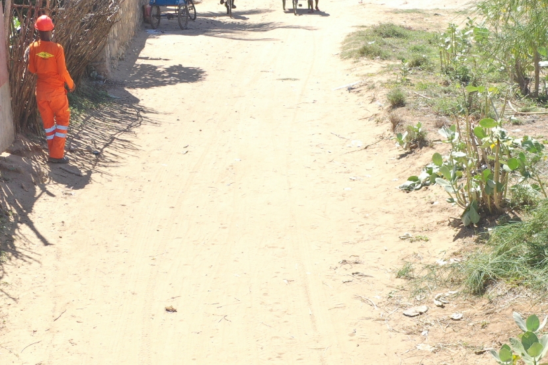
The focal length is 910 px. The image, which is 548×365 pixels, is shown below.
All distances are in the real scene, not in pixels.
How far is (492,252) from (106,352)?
2.79 meters

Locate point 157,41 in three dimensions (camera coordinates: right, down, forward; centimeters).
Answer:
(-218, -262, 1714)

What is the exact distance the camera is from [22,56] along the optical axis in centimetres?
892

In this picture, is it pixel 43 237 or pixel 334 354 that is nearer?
pixel 334 354

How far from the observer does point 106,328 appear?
5.76 m

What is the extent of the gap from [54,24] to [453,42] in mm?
5620

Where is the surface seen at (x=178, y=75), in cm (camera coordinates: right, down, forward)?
(-146, -164, 1402)

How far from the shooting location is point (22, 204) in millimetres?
7671

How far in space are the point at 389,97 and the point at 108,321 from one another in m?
6.13

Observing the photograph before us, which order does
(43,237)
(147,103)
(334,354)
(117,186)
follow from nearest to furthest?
(334,354) < (43,237) < (117,186) < (147,103)

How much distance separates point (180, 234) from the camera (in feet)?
24.3

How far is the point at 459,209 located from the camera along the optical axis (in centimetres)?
738

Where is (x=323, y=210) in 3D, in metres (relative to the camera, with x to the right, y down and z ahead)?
(0.43, 0.25, 7.98)

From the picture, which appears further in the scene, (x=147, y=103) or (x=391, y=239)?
(x=147, y=103)

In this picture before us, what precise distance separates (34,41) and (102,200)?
81.5 inches

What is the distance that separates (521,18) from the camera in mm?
8737

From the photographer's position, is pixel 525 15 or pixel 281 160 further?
pixel 281 160

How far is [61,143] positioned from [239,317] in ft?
12.0

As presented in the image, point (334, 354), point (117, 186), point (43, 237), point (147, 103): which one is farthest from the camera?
point (147, 103)

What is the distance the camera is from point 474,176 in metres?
7.01

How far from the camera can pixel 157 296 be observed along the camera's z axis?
6236 mm

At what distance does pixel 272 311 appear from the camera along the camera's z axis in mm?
6024

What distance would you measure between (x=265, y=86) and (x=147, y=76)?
71.9 inches
